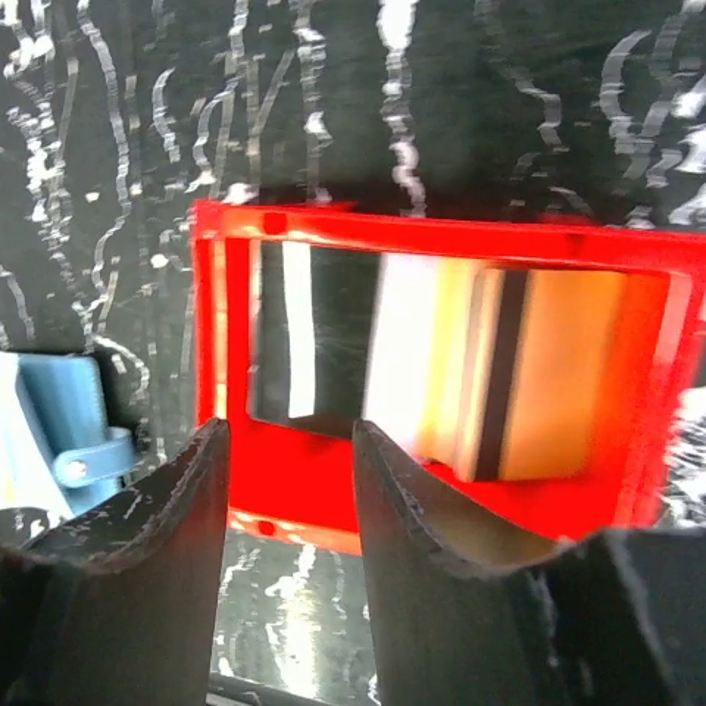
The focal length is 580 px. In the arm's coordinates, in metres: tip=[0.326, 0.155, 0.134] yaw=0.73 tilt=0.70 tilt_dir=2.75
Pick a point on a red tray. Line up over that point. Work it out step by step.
Red tray: pixel (291, 477)
Going straight down, the gripper lands at: (377, 351)
Offset right in the image ≈ -0.030 m
Offset up in the image ≈ -0.051 m
Image right, in the arm's axes = (cos(yaw), sin(yaw)) = (cos(0.73), sin(0.73)) = (0.745, 0.667)
Image up, in the arm's axes = (-sin(yaw), cos(yaw)) = (-0.667, 0.745)
Move = offset right × image right + offset up × image up = -0.030 × (0.745, 0.667) + (-0.051) × (-0.667, 0.745) = (0.012, -0.058) m
New position = tip + move = (0.326, 0.155) + (0.012, -0.058) = (0.338, 0.097) m
Distance to move = √(0.012² + (-0.058)²) = 0.059 m
Lined up already (within 0.02 m)? 0.059 ≥ 0.02, so no
